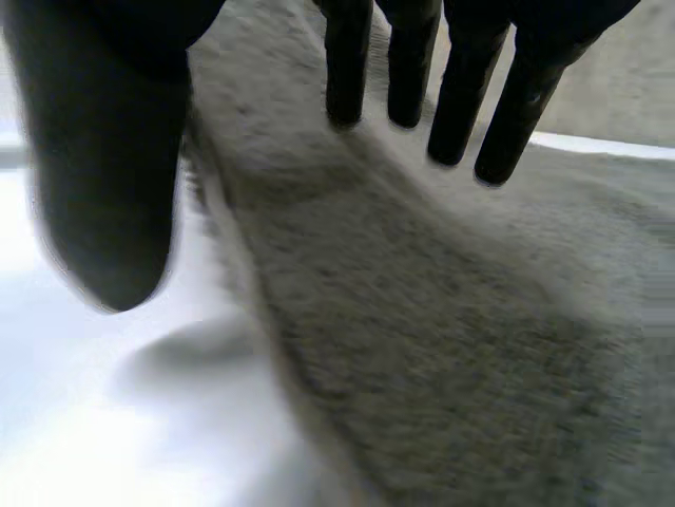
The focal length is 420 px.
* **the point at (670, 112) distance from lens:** 51.1 cm
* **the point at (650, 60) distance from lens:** 50.6 cm
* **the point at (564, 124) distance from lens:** 58.0 cm
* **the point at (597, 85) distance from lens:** 54.5 cm
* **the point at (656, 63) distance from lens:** 50.4 cm
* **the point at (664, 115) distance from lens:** 51.4 cm
